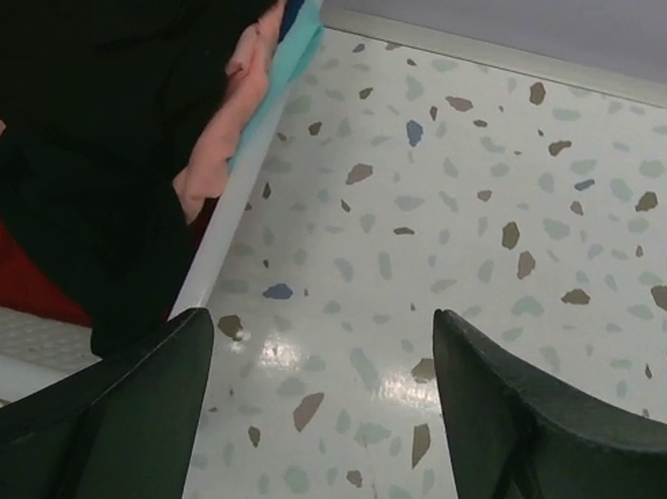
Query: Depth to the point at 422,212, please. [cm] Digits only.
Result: 37.6
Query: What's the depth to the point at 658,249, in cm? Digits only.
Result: 36.5
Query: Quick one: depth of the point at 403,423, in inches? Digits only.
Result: 13.3
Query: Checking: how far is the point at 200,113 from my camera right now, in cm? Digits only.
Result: 25.9
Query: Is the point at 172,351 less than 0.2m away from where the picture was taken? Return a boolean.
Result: true
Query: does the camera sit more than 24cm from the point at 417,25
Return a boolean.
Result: true
